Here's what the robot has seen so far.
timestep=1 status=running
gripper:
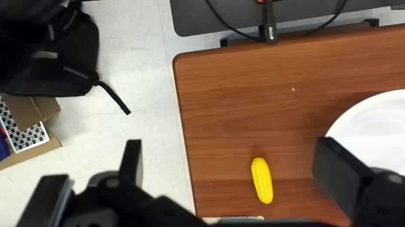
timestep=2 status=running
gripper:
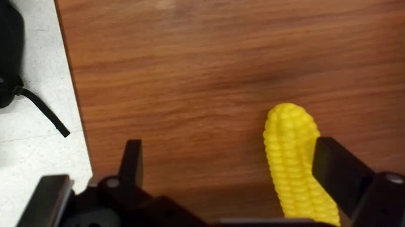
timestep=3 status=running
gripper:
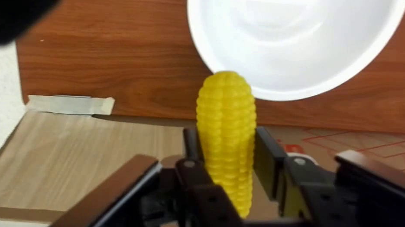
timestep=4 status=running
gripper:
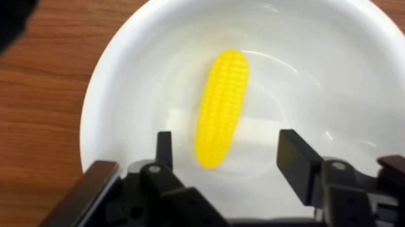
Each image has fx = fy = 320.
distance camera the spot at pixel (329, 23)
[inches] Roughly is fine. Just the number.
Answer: 8
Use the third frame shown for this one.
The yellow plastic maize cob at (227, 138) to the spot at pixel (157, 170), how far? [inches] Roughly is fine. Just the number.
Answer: 2
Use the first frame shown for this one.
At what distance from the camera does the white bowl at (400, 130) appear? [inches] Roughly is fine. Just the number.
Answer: 21
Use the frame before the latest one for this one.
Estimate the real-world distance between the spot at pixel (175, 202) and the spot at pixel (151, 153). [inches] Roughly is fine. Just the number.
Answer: 11
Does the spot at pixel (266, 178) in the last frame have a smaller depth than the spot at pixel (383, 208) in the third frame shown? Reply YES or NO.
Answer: NO
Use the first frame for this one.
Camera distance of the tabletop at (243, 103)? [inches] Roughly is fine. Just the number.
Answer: 22
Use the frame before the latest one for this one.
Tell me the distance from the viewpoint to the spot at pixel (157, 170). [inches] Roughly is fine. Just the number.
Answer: 5
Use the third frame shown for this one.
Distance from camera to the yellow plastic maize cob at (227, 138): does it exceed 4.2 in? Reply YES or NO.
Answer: YES
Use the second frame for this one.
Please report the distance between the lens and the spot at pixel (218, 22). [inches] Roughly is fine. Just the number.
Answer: 8
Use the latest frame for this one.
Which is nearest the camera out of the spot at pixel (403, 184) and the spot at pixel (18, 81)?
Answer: spot at pixel (403, 184)
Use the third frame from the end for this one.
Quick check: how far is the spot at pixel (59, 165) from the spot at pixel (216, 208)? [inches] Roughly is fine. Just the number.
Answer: 40
